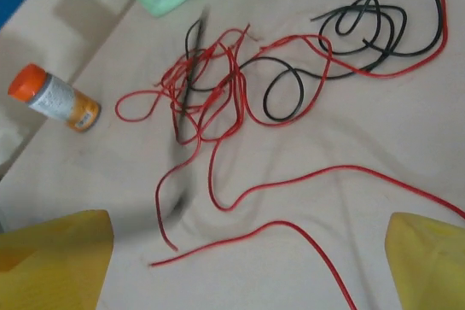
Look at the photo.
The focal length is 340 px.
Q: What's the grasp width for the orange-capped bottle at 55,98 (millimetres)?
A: 52
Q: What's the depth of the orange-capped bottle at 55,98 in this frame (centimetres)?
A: 44.6
